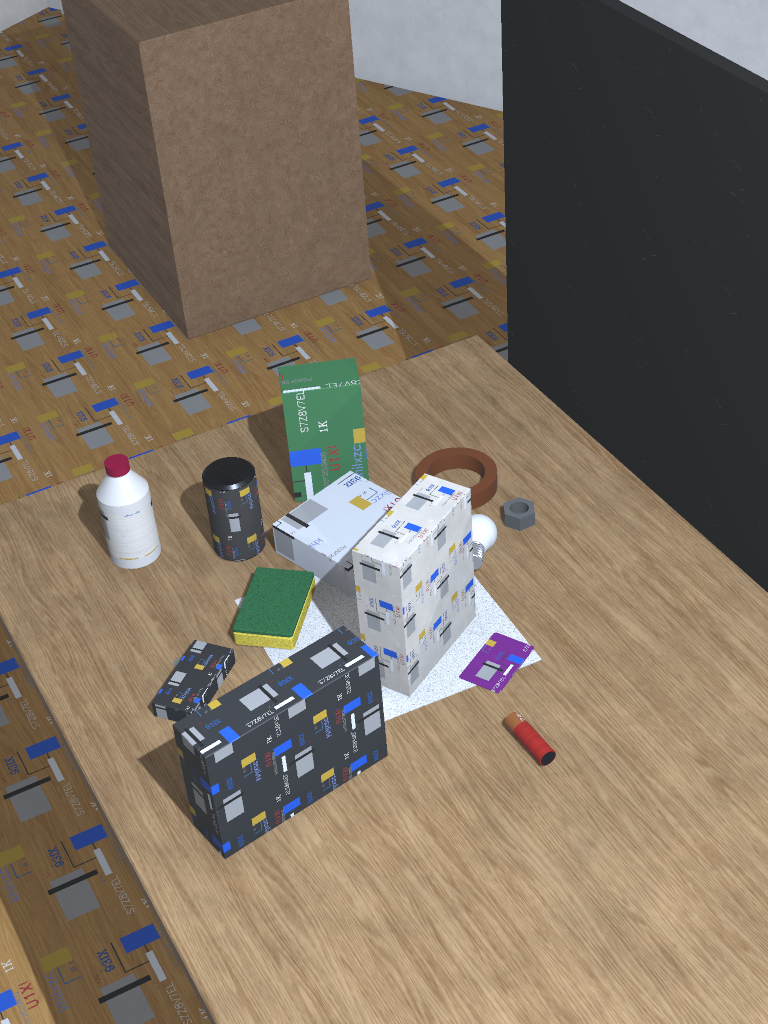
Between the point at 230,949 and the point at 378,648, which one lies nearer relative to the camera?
the point at 230,949

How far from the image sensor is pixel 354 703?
5.522 feet

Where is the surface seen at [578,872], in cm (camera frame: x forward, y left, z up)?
(162.9, -19.6, -36.4)

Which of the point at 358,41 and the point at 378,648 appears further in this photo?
the point at 358,41

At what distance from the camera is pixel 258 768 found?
5.358ft

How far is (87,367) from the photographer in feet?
12.05

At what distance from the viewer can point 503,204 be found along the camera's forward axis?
13.562ft

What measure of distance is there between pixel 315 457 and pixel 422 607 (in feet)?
1.20

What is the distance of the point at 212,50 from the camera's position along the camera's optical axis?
336.6 centimetres

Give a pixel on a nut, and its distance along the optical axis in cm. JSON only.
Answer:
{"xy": [519, 513], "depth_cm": 207.5}

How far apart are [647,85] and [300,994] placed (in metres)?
1.09

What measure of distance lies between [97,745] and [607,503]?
72.1cm

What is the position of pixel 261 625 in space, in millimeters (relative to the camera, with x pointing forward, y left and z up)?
(1904, 145, -134)

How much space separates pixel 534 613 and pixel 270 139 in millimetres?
1921

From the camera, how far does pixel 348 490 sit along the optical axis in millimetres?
2058

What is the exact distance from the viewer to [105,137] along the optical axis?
12.340 ft

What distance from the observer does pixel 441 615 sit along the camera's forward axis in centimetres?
184.2
